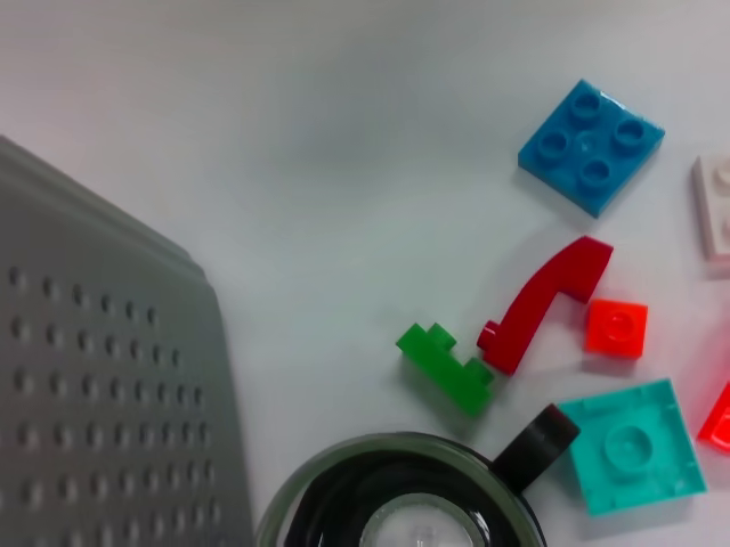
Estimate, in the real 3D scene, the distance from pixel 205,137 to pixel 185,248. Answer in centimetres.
4 centimetres
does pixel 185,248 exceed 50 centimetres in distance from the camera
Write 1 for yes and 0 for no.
0
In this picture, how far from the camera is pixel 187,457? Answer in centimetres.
18 centimetres
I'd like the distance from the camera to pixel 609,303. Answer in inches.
8 inches
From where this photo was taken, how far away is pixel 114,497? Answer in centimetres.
15 centimetres
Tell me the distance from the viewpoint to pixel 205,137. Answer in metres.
0.26 metres
